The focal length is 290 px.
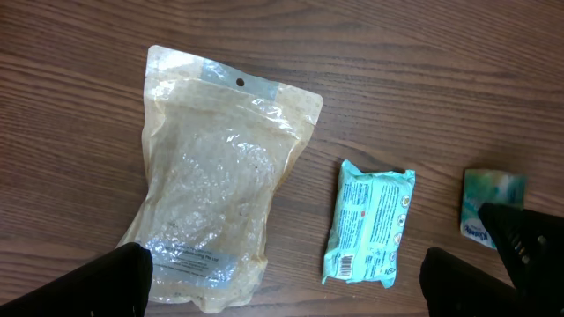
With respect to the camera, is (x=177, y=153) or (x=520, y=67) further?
(x=520, y=67)

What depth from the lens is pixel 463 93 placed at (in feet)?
1.014

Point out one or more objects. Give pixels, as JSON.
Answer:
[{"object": "clear pouch", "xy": [215, 202]}]

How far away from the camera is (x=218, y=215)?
25.1 cm

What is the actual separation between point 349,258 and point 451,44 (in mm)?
250

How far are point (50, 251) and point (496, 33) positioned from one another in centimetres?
50.6

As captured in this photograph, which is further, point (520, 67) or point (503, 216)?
point (520, 67)

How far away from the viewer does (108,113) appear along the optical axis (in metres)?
0.265

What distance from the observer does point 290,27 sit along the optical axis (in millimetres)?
280

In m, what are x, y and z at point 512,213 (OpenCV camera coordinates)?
(0.206, 0.049, 0.254)

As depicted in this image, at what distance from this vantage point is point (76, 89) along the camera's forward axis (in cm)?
25.9

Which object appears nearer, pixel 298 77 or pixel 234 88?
pixel 234 88

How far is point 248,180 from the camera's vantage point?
25.3 centimetres

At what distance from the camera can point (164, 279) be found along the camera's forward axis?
249 mm

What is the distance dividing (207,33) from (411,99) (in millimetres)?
218

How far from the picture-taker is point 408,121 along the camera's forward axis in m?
0.304

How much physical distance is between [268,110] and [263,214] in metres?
0.094

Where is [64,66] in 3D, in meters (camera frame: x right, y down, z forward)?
(-0.198, -0.084, 0.257)
